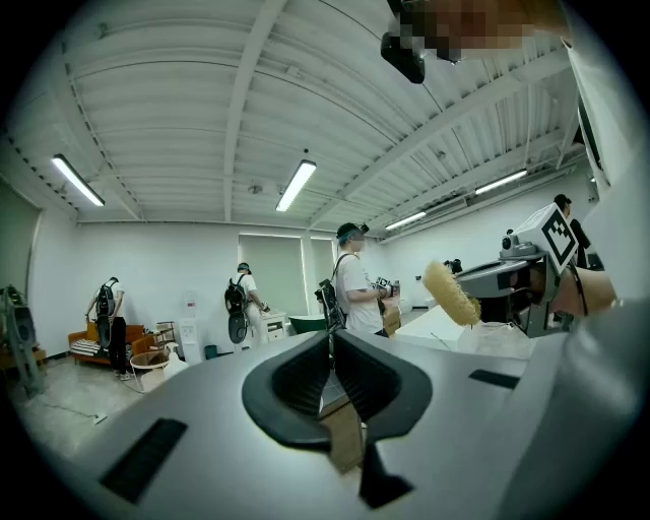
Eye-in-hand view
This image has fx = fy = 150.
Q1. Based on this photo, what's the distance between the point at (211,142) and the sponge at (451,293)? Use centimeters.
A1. It's about 225.6 centimeters.

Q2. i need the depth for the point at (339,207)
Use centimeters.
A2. Roughly 344.8 centimeters.

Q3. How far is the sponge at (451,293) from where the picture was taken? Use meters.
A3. I'd say 0.141 meters.

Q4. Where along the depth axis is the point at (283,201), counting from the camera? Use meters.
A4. The point at (283,201) sits about 2.263 meters away.

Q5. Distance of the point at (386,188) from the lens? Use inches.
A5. Somewhere near 111.5 inches.

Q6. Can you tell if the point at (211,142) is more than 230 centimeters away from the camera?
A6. No

